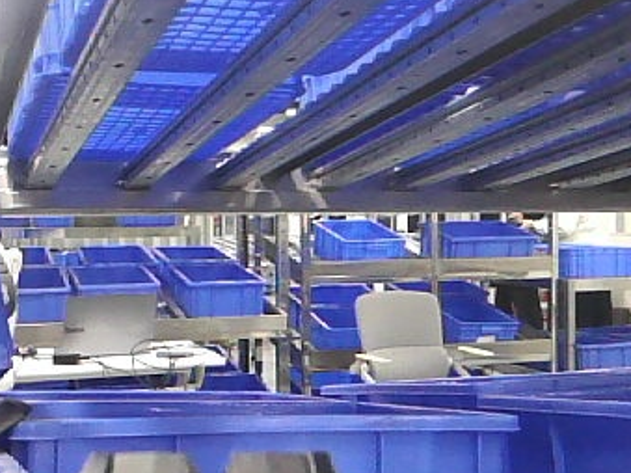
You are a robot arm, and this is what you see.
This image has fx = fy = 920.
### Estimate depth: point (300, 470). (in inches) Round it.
~4 inches

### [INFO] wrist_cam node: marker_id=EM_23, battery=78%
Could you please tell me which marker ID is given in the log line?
EM_23

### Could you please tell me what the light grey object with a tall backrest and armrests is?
An office chair.

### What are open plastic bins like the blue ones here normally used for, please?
They are normally used for storing and carrying items.

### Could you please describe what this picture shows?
It shows an indoor storage area with blue plastic bins on metal shelving, seen from beneath a shelf, with chairs and a white table in the background.

